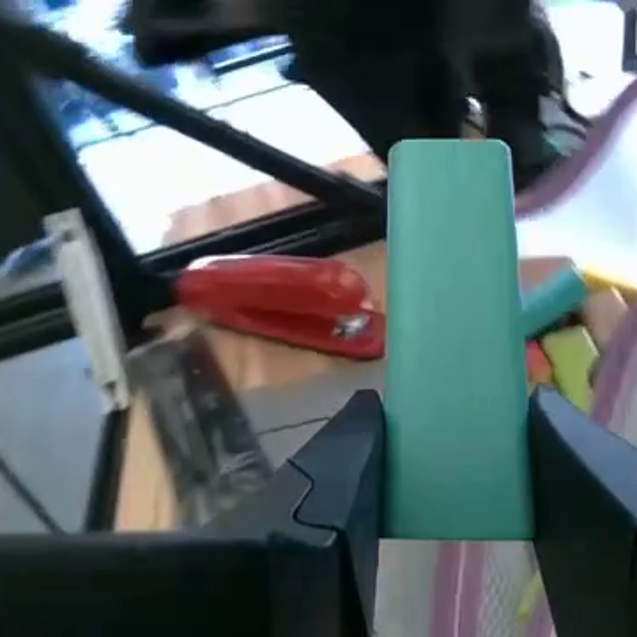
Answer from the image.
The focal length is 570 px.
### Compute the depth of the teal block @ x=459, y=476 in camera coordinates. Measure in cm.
9 centimetres.

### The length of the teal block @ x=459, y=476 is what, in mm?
74 millimetres.

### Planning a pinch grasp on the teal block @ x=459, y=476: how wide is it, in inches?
1 inch.

